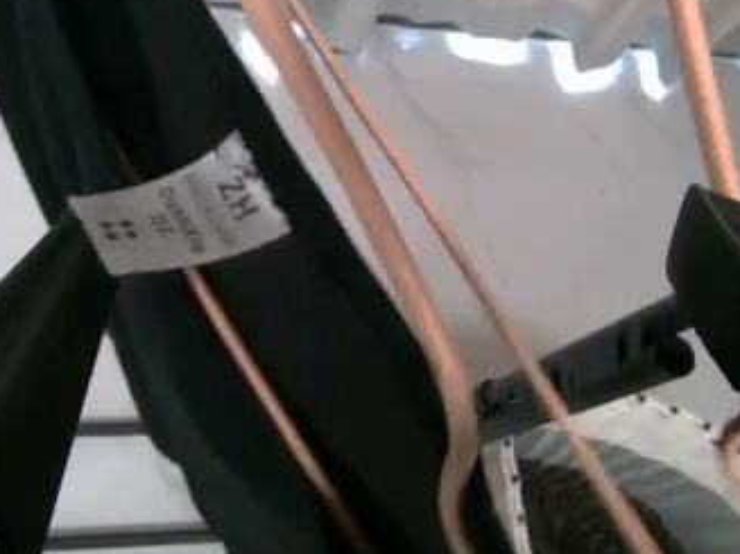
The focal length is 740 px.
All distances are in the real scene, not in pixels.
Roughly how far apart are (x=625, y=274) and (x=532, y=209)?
203 mm

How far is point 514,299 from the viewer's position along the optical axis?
1248 mm

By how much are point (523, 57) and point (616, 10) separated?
0.614 ft

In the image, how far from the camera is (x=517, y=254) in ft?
4.184

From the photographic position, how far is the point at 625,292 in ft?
4.305

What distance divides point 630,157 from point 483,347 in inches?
19.93

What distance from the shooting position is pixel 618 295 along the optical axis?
51.43 inches

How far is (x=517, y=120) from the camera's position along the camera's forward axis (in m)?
1.357

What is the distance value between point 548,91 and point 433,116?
0.251m

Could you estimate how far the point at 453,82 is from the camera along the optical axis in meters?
1.337

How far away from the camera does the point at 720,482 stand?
83.2 centimetres

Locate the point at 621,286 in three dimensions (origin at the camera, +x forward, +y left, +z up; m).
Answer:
(1.315, -0.442, -0.014)

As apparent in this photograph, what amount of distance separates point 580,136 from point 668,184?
0.194 metres

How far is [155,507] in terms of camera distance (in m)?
1.005

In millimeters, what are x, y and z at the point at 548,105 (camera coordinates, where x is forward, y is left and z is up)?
(1384, -337, 327)

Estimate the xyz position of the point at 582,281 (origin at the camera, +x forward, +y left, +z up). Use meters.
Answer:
(1.297, -0.369, -0.006)

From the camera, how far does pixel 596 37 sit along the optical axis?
1353mm
